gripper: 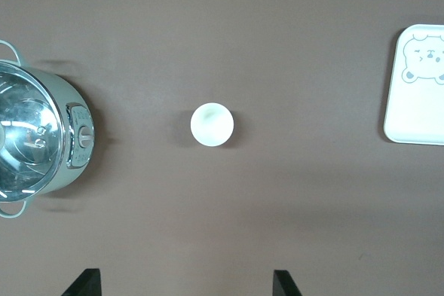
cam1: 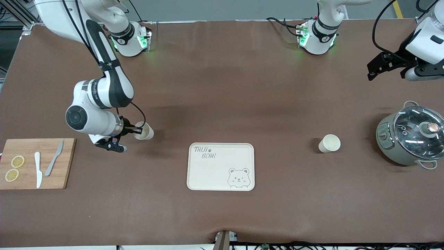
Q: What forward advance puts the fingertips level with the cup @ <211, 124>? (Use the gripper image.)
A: 38.2 cm
